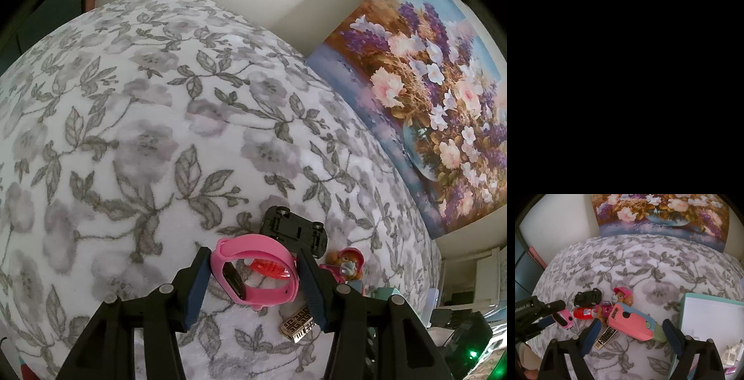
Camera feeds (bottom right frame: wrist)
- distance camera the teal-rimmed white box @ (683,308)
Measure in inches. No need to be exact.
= 5
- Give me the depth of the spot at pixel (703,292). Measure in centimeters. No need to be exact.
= 15
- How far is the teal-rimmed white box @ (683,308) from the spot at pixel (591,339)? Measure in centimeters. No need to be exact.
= 14
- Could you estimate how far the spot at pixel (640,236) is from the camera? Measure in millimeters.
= 290
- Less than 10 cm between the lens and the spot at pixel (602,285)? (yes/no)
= No
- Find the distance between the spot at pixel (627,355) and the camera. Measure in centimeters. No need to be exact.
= 13
